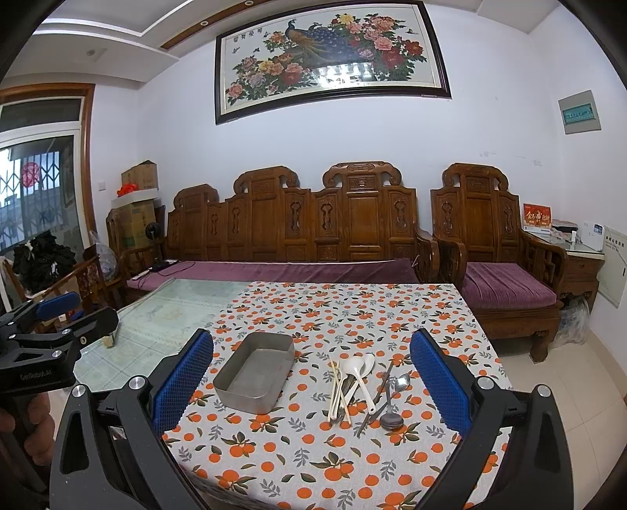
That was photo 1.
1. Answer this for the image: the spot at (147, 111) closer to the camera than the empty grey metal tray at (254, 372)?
no
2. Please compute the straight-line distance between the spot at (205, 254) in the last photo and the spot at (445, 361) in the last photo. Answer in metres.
2.04
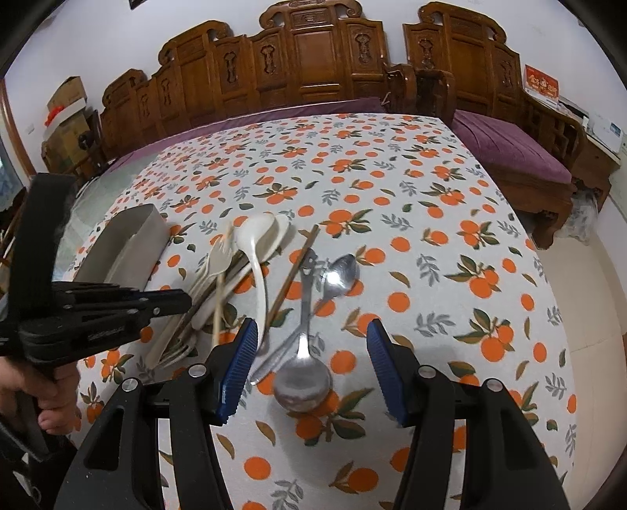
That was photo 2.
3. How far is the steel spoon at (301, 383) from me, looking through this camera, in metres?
0.16
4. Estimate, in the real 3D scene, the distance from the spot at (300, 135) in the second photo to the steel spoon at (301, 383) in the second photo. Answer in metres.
0.48
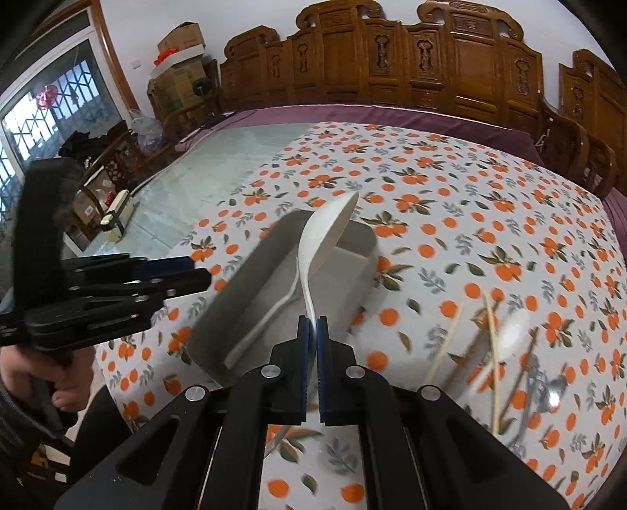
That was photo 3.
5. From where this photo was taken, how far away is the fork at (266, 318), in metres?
0.26
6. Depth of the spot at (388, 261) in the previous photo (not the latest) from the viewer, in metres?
0.24
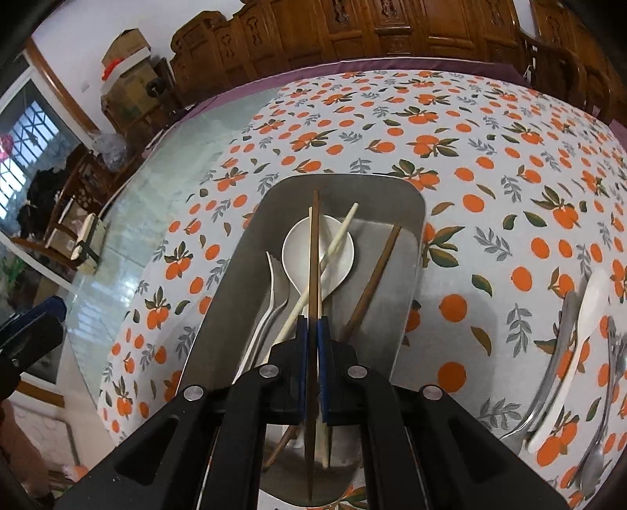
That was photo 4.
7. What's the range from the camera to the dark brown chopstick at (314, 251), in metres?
0.15
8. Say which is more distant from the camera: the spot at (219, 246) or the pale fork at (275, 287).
spot at (219, 246)
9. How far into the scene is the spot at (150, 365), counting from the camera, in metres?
0.21
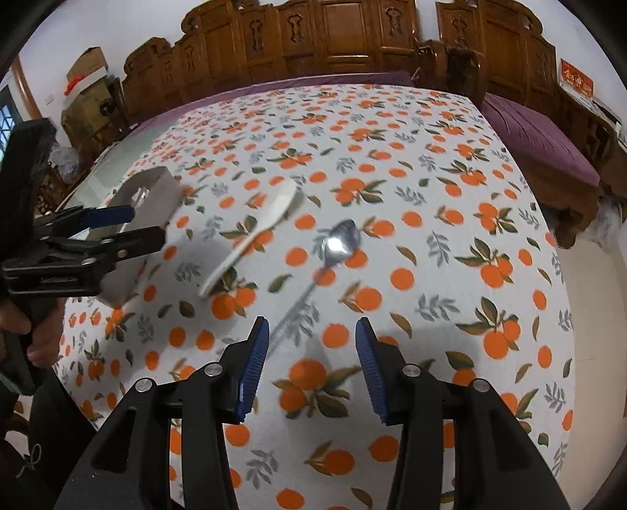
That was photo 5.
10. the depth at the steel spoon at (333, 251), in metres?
0.20
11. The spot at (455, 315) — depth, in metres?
0.17
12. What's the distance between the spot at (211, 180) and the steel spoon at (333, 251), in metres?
0.24
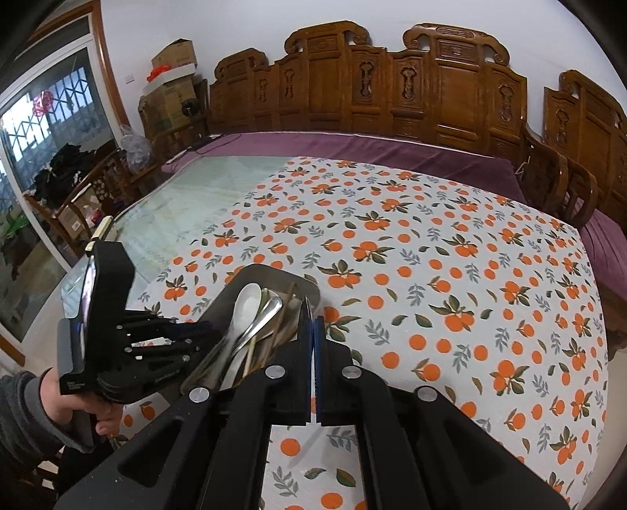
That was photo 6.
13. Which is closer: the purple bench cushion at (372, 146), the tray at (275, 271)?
tray
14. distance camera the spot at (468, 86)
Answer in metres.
0.69
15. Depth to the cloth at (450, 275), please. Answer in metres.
0.32
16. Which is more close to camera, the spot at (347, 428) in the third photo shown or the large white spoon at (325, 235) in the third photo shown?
large white spoon at (325, 235) in the third photo shown
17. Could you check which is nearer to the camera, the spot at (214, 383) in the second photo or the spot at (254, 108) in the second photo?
spot at (214, 383) in the second photo
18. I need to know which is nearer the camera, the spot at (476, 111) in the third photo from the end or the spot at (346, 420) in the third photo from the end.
spot at (346, 420) in the third photo from the end
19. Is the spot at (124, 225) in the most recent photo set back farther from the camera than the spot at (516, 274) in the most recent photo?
yes
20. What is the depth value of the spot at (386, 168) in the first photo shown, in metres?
1.43
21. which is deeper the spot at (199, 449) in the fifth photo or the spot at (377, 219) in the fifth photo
spot at (377, 219) in the fifth photo
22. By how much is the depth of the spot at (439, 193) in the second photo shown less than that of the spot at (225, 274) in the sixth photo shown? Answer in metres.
0.09
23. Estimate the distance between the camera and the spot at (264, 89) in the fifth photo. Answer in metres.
0.91
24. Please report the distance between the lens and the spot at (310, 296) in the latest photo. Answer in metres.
0.29
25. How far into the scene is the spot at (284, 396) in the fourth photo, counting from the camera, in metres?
0.07
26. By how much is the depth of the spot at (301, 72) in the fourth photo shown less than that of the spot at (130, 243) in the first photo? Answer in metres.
0.87
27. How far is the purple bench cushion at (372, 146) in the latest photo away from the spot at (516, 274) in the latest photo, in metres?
0.87
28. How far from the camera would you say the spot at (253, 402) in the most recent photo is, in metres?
0.06
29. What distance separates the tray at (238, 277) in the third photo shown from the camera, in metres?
0.25
